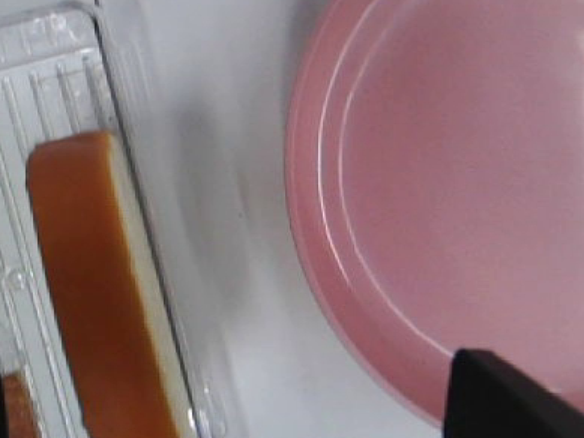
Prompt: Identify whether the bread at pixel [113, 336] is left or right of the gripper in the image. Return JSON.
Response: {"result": "left"}

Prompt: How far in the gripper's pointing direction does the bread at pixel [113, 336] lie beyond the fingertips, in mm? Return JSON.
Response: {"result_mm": 37}

